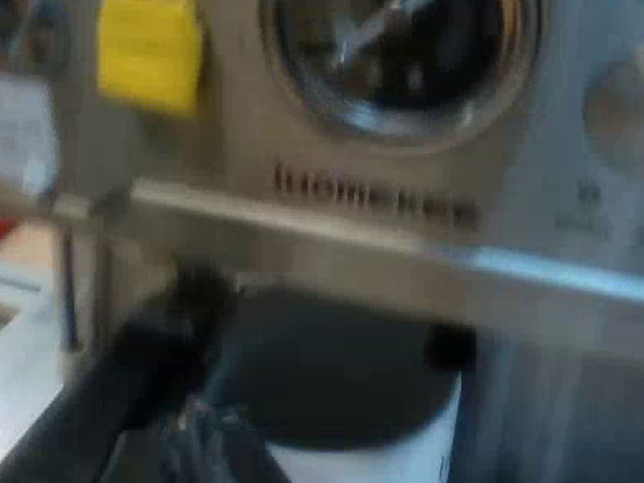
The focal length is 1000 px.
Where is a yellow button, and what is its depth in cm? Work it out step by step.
Location: (150, 33)
Edges: (98, 42), (201, 55)
Span in pixels = √((201 - 98)² + (55 - 42)²) = 104 px
Physical span ≈ 2.0 cm
Distance = focal length · physical span / span in pixels = 1000 · 2.0 / 104 = 19.2 cm
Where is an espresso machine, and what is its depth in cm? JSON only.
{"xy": [381, 94], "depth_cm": 17.6}
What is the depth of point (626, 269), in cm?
17.3
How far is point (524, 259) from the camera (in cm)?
18.1
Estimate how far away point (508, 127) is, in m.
0.168
